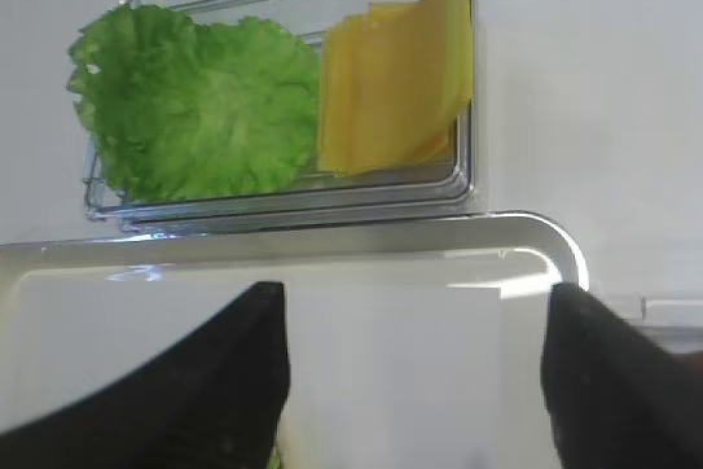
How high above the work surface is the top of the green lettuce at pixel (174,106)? ~3 in
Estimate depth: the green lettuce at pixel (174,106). ~14 in
